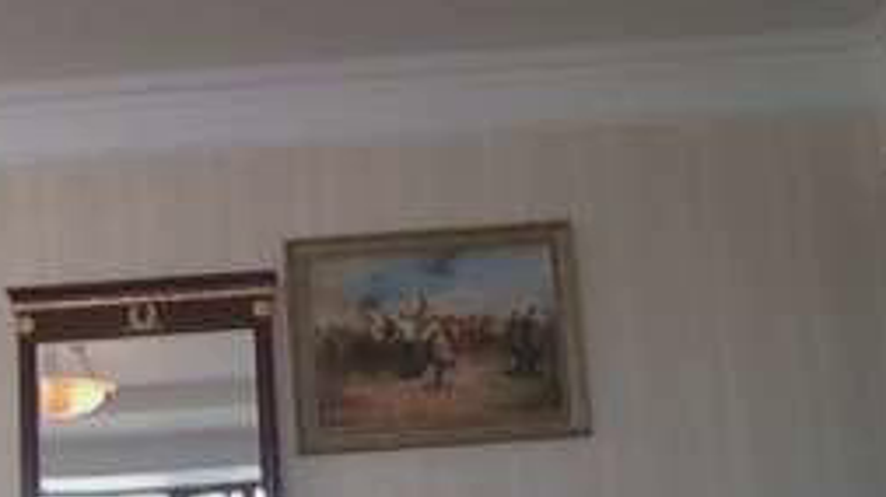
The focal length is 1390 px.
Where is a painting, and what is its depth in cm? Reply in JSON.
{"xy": [439, 337], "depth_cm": 386.6}
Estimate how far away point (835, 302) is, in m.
3.87
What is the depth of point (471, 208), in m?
3.94
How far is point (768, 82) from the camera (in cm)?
398.8
